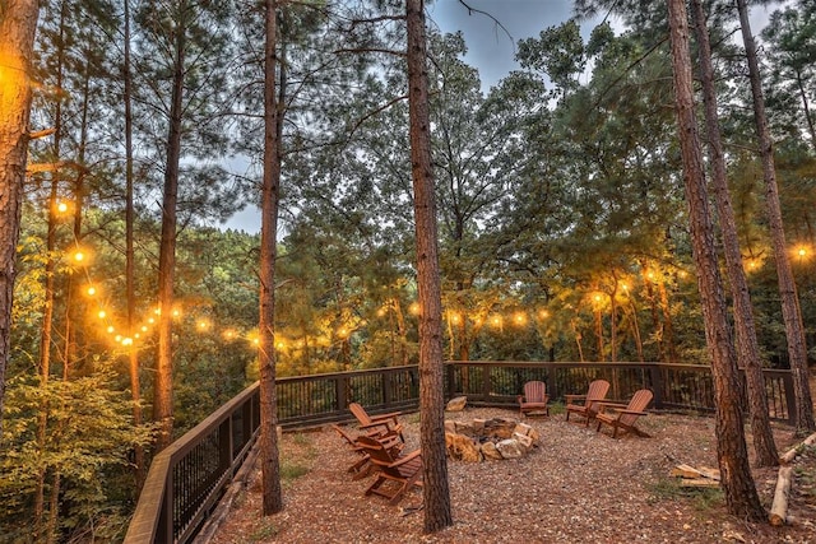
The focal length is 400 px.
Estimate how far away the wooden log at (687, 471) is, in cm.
435.4
